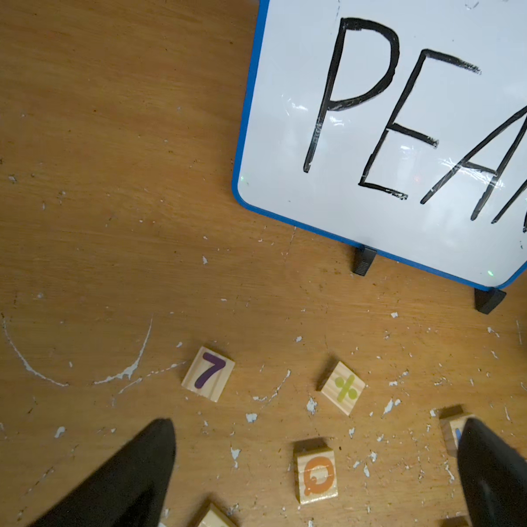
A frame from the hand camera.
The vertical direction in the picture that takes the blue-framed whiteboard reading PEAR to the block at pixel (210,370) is down.
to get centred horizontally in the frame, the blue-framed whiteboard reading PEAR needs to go left.
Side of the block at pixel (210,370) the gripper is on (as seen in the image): right
